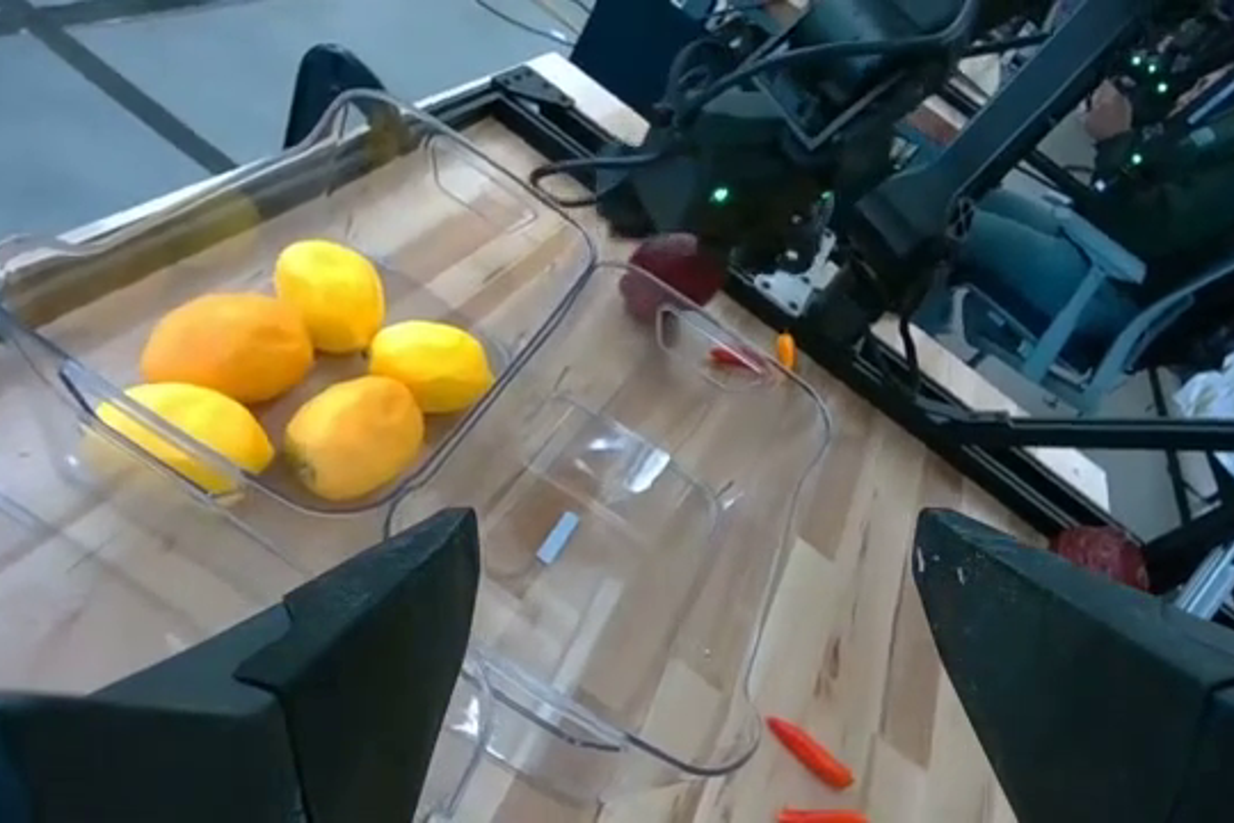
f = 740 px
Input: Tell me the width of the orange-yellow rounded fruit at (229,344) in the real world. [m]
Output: 0.072 m
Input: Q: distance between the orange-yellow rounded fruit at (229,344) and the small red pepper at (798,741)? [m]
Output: 0.362 m
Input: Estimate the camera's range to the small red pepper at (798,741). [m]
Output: 0.416 m
